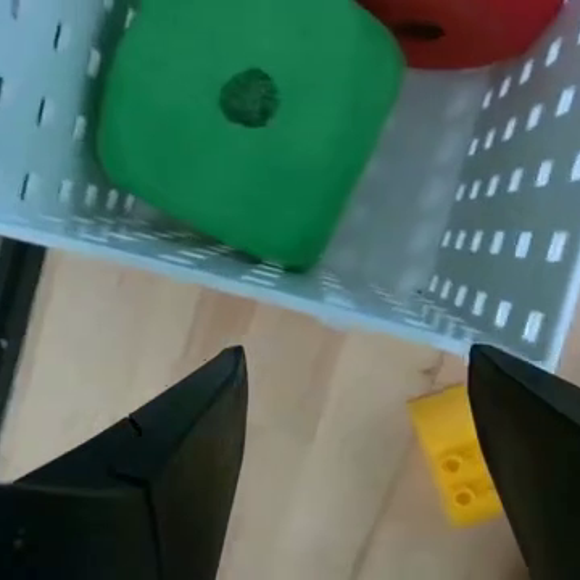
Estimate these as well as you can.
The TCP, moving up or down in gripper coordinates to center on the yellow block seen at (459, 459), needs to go 92mm down.
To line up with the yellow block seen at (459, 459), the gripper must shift right.
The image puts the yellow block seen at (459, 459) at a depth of 225mm.
